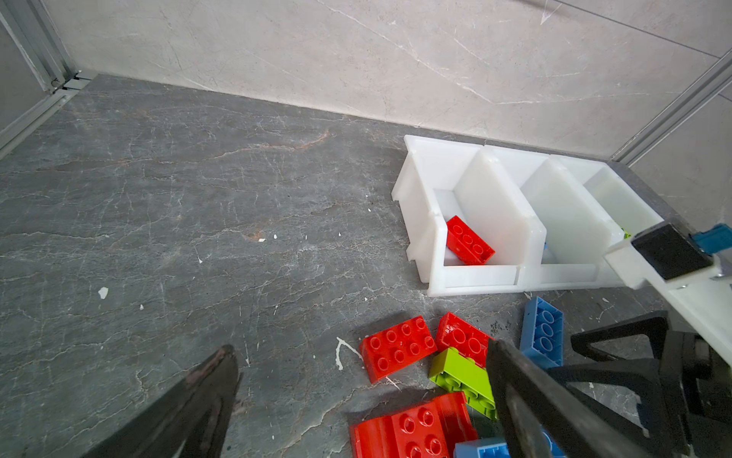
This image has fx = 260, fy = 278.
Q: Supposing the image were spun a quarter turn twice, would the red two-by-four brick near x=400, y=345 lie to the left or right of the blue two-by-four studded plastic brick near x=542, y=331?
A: right
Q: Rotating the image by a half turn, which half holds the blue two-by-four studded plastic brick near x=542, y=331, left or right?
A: left
